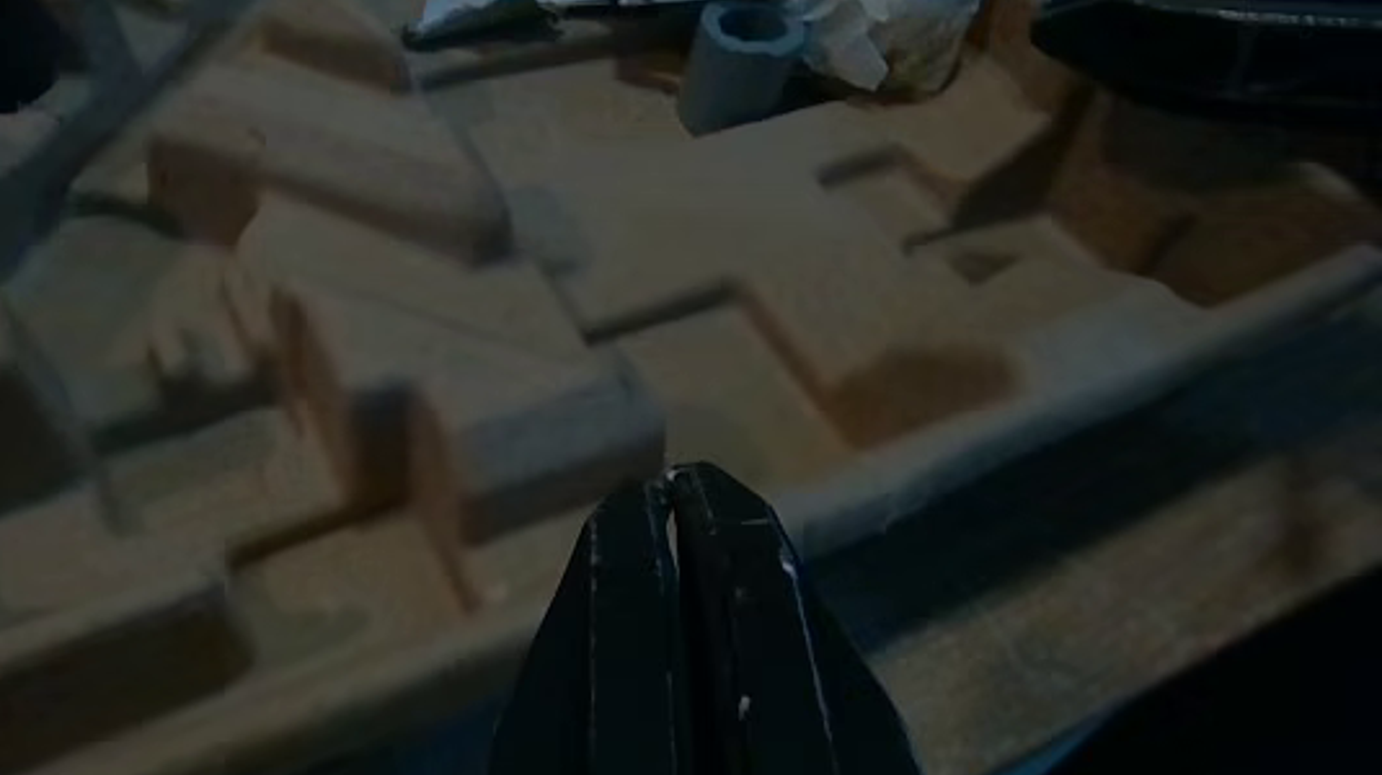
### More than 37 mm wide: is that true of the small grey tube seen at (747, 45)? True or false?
false

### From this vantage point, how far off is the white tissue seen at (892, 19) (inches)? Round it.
around 11 in

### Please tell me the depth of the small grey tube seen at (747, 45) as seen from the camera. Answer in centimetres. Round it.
around 27 cm

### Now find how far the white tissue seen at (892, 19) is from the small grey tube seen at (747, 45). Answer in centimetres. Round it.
around 4 cm

